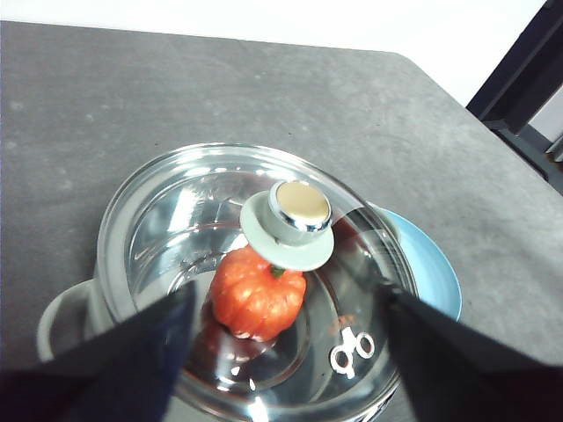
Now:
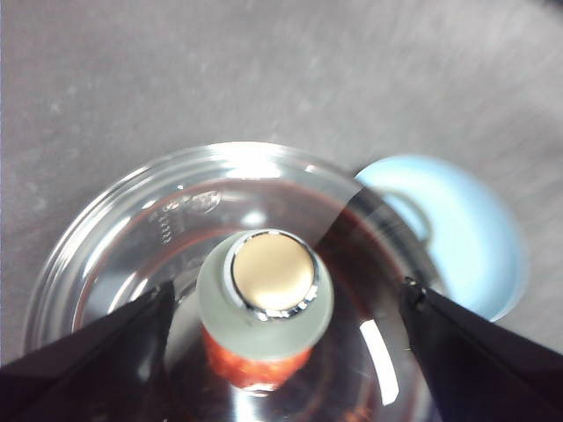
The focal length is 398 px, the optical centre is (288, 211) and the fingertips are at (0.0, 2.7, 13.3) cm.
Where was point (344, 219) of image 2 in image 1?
[343, 225]
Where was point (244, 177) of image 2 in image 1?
[267, 174]
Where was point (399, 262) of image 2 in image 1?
[383, 271]
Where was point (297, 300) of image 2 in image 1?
[318, 223]
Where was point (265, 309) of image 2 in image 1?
[298, 222]
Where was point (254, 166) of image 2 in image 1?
[277, 167]
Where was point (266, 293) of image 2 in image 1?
[297, 215]
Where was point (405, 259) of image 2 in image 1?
[388, 270]
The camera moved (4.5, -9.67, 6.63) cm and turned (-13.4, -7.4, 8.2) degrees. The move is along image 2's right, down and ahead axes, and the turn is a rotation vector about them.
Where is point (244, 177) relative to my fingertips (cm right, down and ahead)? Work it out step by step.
Match in image 1: (267, 174)
Lens distortion: small
Corrected for the turn = (267, 174) rotated by (13.4, 7.4, -8.2) degrees = (307, 76)
Shift in y = 76 - 177 = -101 px
Pixels from centre = 76 - 211 = -135 px
Depth = (focal length * move down - pixels from centre * move ahead) / shift = (398 * (-9.67) - (-135) * 6.63) / (-101) = (-3848.66 - (-895.05)) / (-101) = -2953.61 / (-101) = 29.2 cm
Right of the camera = (x - centre x) * depth / focal length = (244 - 288) * 29.2 / 398 = -3.2 cm
Down from the camera = (y - centre y) * depth / focal length = (177 - 211) * 29.2 / 398 = -2.5 cm
From the fingertips = (right, down, depth) - fingertips = (-3.2, -2.5, 29.2) - (0.0, 2.7, 13.3) = (-3.2, -5.2, 15.9) cm
Would closing now pinch that exact spot? no
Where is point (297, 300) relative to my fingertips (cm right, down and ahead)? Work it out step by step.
Match in image 1: (318, 223)
Lens distortion: small
Corrected for the turn = (318, 223) rotated by (13.4, 7.4, -8.2) degrees = (366, 120)
Shift in y = 120 - 300 = -180 px
Pixels from centre = 120 - 211 = -91 px
Depth = (focal length * move down - pixels from centre * move ahead) / shift = (398 * (-9.67) - (-91) * 6.63) / (-180) = (-3848.66 - (-603.33)) / (-180) = -3245.33 / (-180) = 18.0 cm
Right of the camera = (x - centre x) * depth / focal length = (297 - 288) * 18.0 / 398 = 0.4 cm
Down from the camera = (y - centre y) * depth / focal length = (300 - 211) * 18.0 / 398 = 4.0 cm
From the fingertips = (right, down, depth) - fingertips = (0.4, 4.0, 18.0) - (0.0, 2.7, 13.3) = (0.4, 1.3, 4.7) cm
Would closing now pinch that exact spot? no
